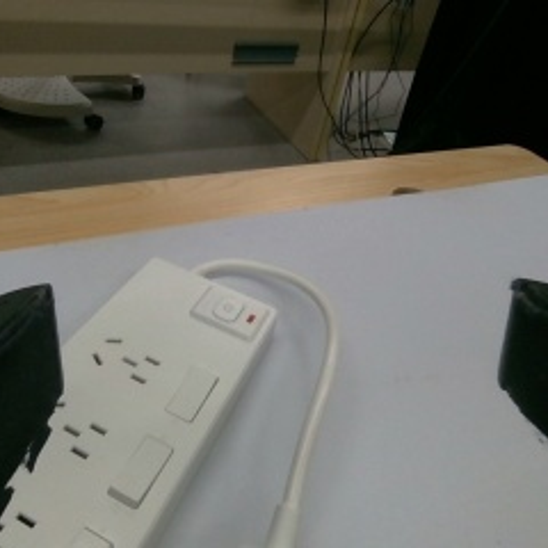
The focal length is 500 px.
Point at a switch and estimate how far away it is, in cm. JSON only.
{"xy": [133, 485], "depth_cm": 19.7}
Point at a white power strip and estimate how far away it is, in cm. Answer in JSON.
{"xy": [165, 348], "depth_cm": 25.3}
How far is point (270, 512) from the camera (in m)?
0.222
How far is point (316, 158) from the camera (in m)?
1.818
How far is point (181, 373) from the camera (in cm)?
24.3
